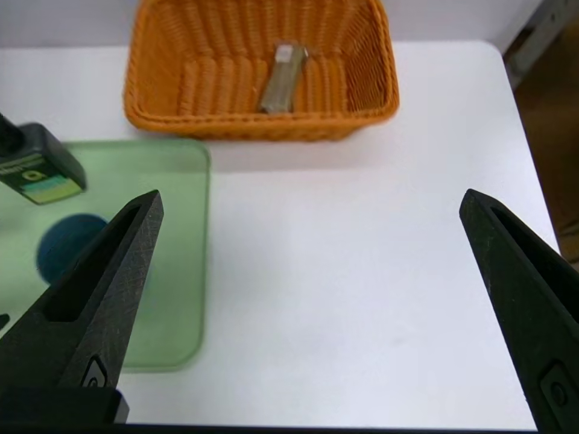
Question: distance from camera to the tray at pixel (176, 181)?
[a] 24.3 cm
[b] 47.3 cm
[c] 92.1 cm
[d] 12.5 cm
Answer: b

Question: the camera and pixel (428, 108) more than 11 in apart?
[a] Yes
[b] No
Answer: a

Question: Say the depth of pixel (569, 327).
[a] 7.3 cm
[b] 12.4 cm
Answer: a

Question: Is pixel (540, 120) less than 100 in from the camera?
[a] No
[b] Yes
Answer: b

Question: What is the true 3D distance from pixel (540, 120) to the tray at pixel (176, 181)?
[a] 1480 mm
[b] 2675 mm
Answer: a

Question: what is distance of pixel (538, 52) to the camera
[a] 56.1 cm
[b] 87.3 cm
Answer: b

